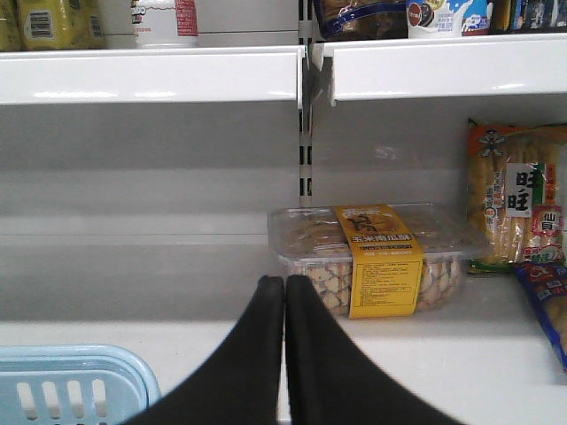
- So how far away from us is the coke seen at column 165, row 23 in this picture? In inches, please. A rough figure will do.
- 14 inches
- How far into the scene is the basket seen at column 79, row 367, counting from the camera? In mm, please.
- 308 millimeters
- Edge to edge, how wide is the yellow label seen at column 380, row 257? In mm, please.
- 72 millimeters
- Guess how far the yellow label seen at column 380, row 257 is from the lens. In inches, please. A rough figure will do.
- 18 inches
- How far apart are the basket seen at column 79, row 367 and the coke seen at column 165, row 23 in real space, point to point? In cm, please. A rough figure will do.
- 27 centimeters
